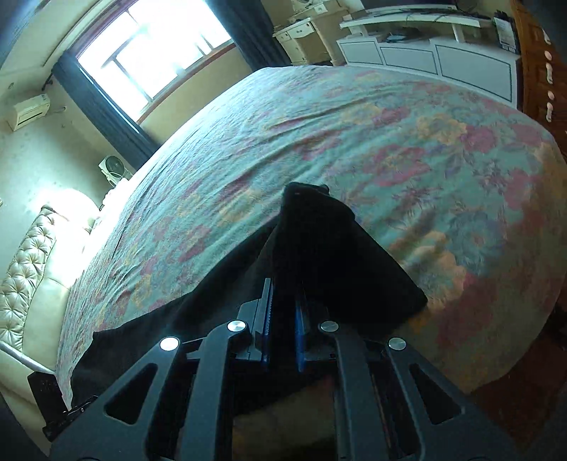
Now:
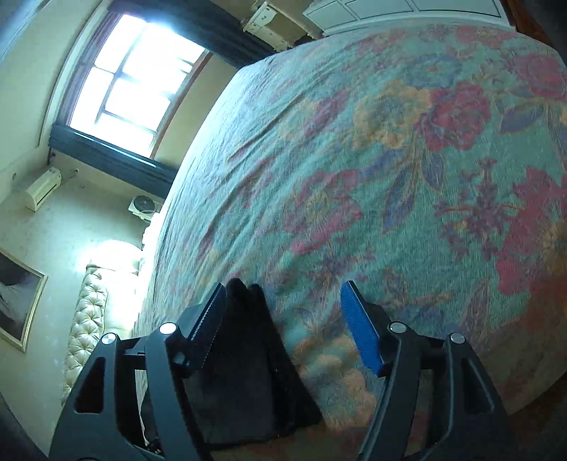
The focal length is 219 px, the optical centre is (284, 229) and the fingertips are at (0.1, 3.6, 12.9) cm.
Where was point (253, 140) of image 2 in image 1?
[308, 117]
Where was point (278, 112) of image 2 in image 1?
[336, 105]
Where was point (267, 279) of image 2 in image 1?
[347, 203]
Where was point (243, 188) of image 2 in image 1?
[301, 145]
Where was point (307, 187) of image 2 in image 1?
[384, 151]
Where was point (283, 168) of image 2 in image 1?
[354, 138]
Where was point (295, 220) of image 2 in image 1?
[375, 167]
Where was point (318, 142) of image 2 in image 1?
[387, 129]
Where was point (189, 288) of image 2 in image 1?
[199, 228]
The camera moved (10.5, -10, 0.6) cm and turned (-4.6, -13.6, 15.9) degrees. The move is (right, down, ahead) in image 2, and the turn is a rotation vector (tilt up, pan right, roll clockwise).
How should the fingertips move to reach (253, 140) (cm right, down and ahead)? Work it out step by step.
In image 1: (308, 117)
Lens distortion: noticeable, but triangulation still works here
With the camera's turn undone = (308, 117) rotated by (4.6, 13.6, -15.9) degrees = (327, 79)
Shift in x = 327 - 253 = 74 px
Pixels from centre = 327 - 284 = 43 px
Depth = (focal length * move right - pixels from centre * move ahead) / shift = (219 * 10.5 - 43 * 0.6) / 74 = (2299.5 - 25.8) / 74 = 2273.7 / 74 = 30.7 cm
Right of the camera ~ -4.5 cm
Down from the camera ~ -13.3 cm
Offset = (right, down, depth) - fingertips = (-4.5, -13.3, 30.7) - (0.1, 3.6, 12.9) = (-4.6, -16.9, 17.8) cm
Between the fingers? no
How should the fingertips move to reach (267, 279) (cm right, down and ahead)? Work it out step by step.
In image 1: (347, 203)
Lens distortion: small
With the camera's turn undone = (347, 203) rotated by (4.6, 13.6, -15.9) degrees = (396, 155)
Shift in x = 396 - 267 = 129 px
Pixels from centre = 396 - 284 = 112 px
Depth = (focal length * move right - pixels from centre * move ahead) / shift = (219 * 10.5 - 112 * 0.6) / 129 = (2299.5 - 67.2) / 129 = 2232.3 / 129 = 17.3 cm
Right of the camera = (x - centre x) * depth / focal length = (267 - 284) * 17.3 / 219 = -1.3 cm
Down from the camera = (y - centre y) * depth / focal length = (279 - 229) * 17.3 / 219 = 3.9 cm
Offset = (right, down, depth) - fingertips = (-1.3, 3.9, 17.3) - (0.1, 3.6, 12.9) = (-1.4, 0.3, 4.4) cm
Between the fingers? no
